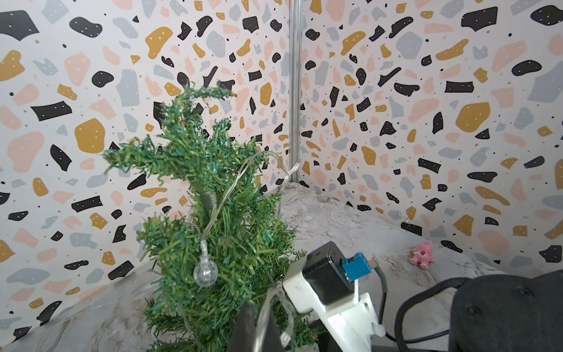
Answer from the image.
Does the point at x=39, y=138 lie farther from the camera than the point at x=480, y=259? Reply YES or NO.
NO
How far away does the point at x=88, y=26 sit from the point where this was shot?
40.1 centimeters
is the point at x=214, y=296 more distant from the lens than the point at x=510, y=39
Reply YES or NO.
NO
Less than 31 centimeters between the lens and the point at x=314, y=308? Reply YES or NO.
YES
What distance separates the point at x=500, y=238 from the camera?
63.7 centimeters
